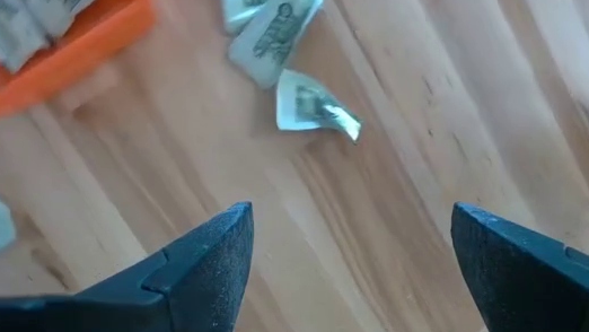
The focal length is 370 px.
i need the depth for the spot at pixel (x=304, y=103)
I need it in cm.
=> 21.8 centimetres.
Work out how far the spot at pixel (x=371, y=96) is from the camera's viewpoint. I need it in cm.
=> 22.1 centimetres.
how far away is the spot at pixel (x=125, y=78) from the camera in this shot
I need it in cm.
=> 21.9 centimetres.
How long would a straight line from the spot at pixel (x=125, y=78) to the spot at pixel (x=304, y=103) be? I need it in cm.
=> 10.5 centimetres.
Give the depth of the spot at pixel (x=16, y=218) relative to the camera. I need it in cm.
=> 22.8 centimetres.
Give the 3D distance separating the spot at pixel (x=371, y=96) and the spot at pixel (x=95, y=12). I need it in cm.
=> 16.5 centimetres.
